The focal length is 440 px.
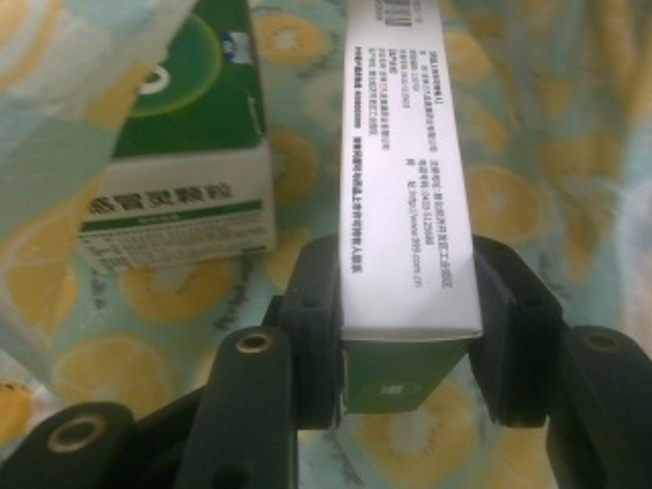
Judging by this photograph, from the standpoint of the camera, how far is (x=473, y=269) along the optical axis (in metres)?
0.079

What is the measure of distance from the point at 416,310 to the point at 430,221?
19mm

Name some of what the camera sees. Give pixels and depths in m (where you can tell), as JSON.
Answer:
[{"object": "carton", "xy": [402, 184], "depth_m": 0.089}, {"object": "bag", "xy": [563, 153]}]

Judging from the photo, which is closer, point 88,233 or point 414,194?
point 414,194

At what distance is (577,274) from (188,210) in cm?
18.2

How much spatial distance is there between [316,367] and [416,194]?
4.0cm

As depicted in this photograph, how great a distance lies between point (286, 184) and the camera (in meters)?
0.226

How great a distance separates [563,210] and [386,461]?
15.5 centimetres

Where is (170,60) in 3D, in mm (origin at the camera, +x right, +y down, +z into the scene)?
(-51, -61, 151)

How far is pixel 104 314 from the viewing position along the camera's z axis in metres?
0.191

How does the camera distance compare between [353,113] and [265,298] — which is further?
[265,298]

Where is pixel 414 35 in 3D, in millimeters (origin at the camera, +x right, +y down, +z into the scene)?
(24, -55, 115)

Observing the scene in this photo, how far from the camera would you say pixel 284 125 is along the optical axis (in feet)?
0.796

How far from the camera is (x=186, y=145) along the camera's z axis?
0.455 ft

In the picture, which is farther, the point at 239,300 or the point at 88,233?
the point at 239,300

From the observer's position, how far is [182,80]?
14.8 centimetres

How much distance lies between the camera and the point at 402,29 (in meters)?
0.117

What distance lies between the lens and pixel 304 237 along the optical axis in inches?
8.39
